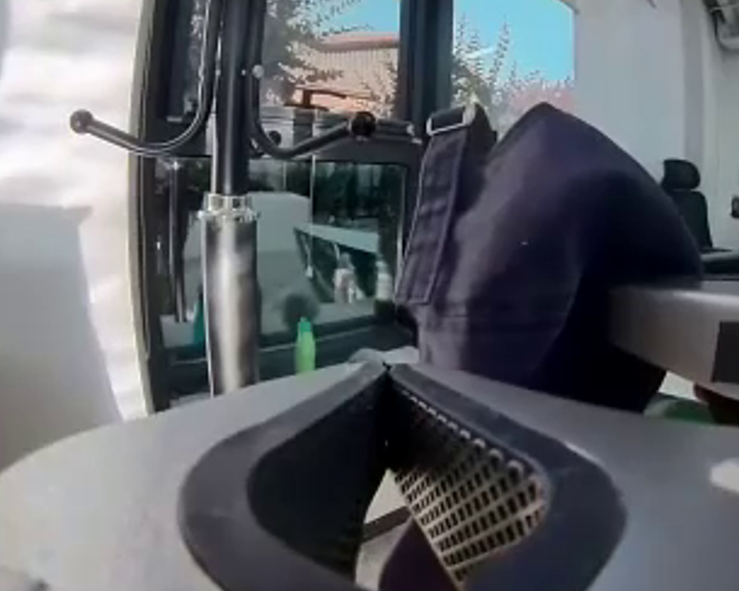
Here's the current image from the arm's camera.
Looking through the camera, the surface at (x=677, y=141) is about 1755 millimeters away.
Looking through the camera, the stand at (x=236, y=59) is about 244 millimeters away.
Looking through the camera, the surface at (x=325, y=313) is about 1242 millimeters away.
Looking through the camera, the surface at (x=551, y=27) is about 1115 millimeters away.
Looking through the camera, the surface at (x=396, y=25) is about 866 millimeters away.
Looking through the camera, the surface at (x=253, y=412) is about 86 millimeters away.
